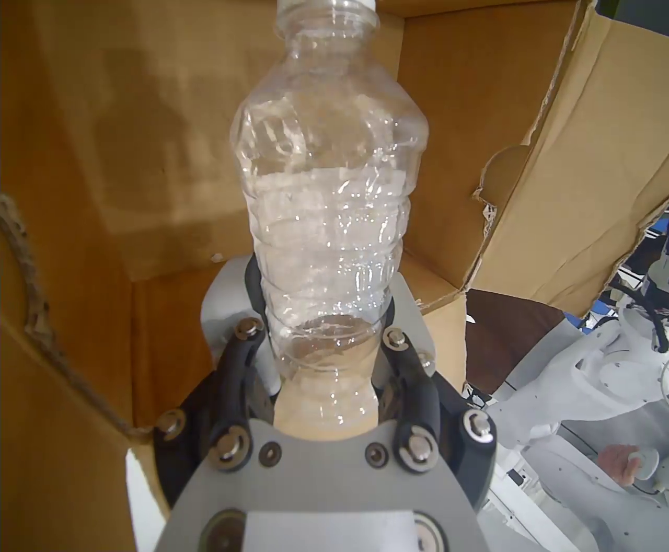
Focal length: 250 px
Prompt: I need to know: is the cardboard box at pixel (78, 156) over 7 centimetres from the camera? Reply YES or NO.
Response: YES

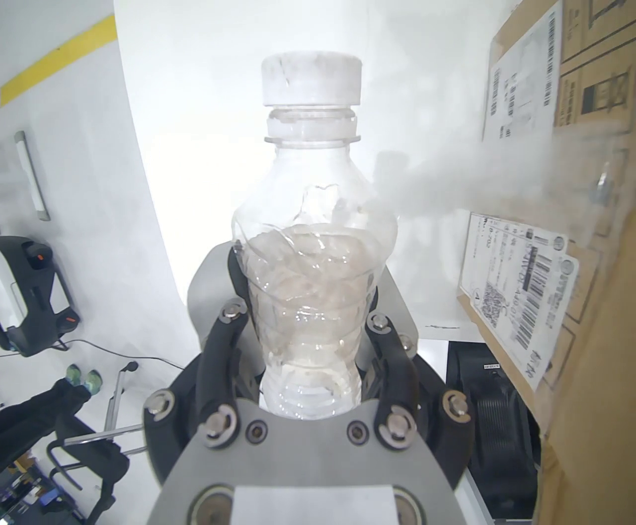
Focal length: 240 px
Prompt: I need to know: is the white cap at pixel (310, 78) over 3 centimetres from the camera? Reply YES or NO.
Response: YES

